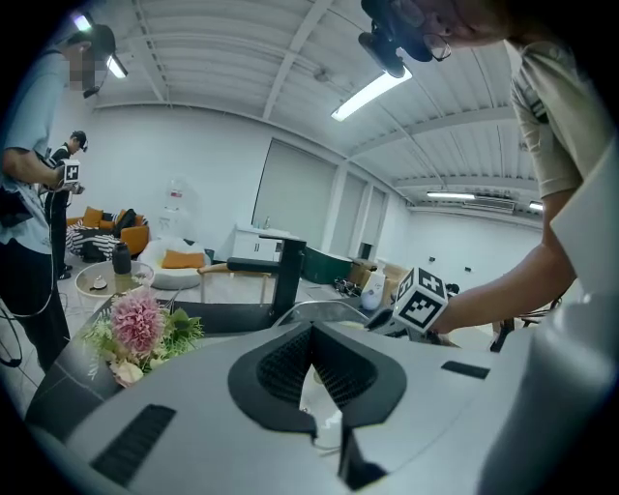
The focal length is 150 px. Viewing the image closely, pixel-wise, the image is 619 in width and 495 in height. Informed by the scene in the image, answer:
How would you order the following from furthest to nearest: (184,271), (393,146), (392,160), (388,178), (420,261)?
(420,261)
(388,178)
(392,160)
(393,146)
(184,271)

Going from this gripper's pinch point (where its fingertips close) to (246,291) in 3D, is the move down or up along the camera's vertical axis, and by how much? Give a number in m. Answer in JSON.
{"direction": "down", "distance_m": 0.487}

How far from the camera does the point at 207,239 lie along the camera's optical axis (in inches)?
86.52

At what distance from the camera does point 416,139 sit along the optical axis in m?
1.69

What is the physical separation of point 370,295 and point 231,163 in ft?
9.19

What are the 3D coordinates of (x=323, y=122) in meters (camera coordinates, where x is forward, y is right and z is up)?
(2.092, 0.249, 2.222)

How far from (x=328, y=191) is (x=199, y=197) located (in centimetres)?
255.3

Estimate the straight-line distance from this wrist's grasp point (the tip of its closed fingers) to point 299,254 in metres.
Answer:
0.19

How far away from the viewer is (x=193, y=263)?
1.61m

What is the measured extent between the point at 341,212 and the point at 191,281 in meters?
3.19

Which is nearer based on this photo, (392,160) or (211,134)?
(211,134)

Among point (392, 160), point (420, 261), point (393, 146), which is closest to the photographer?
point (393, 146)

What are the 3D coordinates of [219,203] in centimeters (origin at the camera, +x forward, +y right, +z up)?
(218.6, -152.5, 76.1)

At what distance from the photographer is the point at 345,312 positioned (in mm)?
355

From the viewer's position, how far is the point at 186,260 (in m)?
1.58

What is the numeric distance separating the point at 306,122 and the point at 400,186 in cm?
287.3

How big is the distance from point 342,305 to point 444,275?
499.6 centimetres

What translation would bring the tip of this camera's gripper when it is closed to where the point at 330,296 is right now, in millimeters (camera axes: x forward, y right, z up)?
(2151, 327, -716)

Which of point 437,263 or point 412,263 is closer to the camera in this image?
point 437,263

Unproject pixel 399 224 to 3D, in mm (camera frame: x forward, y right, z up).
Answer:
(4336, 2982, 780)

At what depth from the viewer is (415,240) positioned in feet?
14.12

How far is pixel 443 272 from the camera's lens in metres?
3.43

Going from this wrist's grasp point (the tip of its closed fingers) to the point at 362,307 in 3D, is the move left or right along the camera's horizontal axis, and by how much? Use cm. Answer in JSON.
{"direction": "right", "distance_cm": 16.3}

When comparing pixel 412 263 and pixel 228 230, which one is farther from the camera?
pixel 412 263

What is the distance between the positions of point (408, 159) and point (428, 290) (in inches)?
137.19

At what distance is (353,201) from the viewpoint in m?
3.49

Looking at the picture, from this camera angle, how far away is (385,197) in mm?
3953
